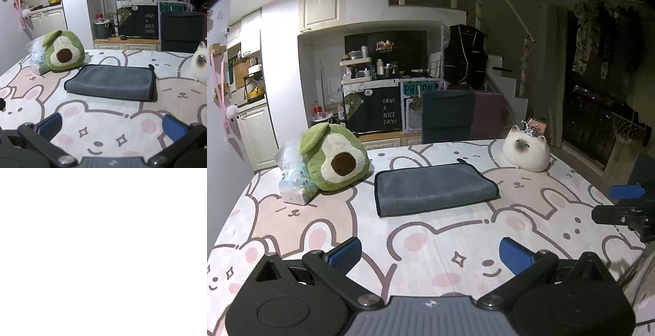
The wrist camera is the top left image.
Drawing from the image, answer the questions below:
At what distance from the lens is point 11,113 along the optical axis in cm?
49.2

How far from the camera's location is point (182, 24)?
1110 mm

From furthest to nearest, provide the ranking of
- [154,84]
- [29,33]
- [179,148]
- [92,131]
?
[29,33], [154,84], [92,131], [179,148]

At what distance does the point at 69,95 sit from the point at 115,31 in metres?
2.12

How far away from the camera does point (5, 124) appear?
448 millimetres

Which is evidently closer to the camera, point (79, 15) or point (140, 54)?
point (140, 54)

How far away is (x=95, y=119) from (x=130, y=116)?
100 millimetres

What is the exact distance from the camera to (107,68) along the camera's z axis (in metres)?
0.63

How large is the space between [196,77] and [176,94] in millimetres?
129

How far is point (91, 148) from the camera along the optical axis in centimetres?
35.4

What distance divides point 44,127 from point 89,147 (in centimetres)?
28.2

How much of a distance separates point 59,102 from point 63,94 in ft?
0.15

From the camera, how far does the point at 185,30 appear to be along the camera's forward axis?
112.8 centimetres

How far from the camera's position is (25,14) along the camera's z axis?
1141 millimetres

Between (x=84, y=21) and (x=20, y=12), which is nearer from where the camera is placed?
(x=20, y=12)

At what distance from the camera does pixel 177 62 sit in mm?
613

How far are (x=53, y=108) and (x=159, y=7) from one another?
1.98 meters

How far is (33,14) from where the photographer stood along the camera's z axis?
2527mm

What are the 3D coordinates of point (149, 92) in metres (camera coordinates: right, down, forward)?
(0.135, 0.026, 0.443)

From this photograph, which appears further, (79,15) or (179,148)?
(79,15)

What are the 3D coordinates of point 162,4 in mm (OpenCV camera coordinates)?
(801, -1079, 1810)

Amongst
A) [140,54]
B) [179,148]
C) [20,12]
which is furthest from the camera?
[20,12]

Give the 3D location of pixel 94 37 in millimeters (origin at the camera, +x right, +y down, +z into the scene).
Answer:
(-149, -762, 2472)
